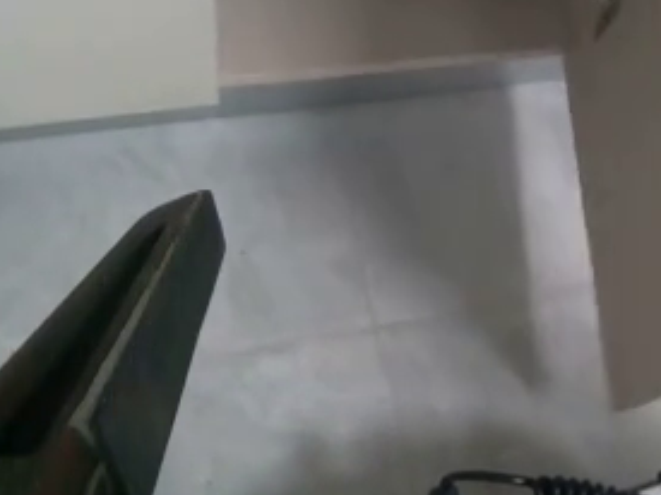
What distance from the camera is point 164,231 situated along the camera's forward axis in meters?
0.161

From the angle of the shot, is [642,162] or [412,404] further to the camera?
[412,404]

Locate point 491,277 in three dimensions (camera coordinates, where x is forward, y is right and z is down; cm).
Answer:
(84.7, 17.7, 3.2)

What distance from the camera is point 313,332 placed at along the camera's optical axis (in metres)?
0.804

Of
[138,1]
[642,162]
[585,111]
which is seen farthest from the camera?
[585,111]

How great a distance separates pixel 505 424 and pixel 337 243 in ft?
0.845

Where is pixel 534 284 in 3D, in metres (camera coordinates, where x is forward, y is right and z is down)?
(0.850, 0.227, 0.041)

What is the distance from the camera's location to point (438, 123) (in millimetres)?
900

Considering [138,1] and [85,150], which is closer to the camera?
[138,1]

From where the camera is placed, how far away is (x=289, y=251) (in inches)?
32.57

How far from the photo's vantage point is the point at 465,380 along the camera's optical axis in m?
0.806

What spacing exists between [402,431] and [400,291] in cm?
14.5

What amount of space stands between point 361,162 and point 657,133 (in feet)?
1.073

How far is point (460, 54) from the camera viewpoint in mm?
773

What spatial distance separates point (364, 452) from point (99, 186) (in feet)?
1.217

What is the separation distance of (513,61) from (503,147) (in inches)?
4.77

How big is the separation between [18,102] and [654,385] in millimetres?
612

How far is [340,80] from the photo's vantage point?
782 millimetres

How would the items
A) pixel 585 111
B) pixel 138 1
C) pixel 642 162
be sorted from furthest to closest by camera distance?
1. pixel 585 111
2. pixel 642 162
3. pixel 138 1

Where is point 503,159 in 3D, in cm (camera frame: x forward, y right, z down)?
(89.6, 20.2, -10.3)

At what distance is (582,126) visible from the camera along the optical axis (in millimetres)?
796

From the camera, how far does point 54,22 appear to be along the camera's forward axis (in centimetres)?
59.6

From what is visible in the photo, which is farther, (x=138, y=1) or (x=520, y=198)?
(x=520, y=198)
